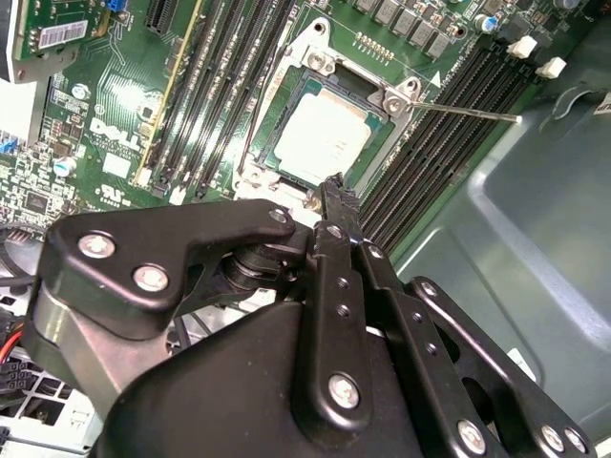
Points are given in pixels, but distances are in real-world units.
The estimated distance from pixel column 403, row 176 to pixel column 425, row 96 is 46 mm.
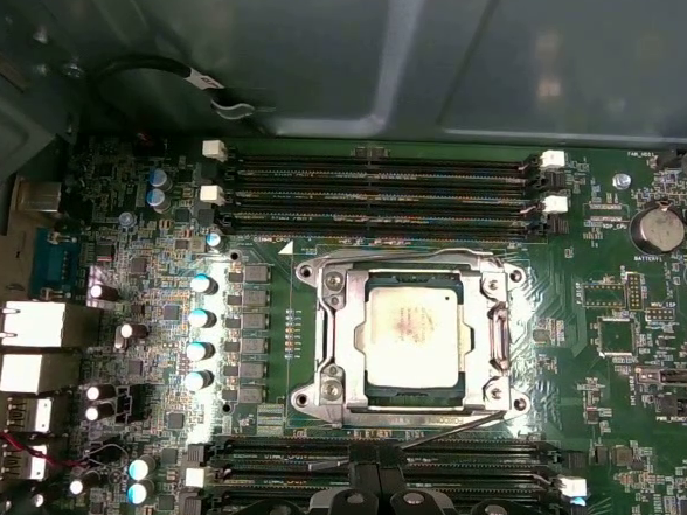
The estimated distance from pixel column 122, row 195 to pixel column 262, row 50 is 98 mm.
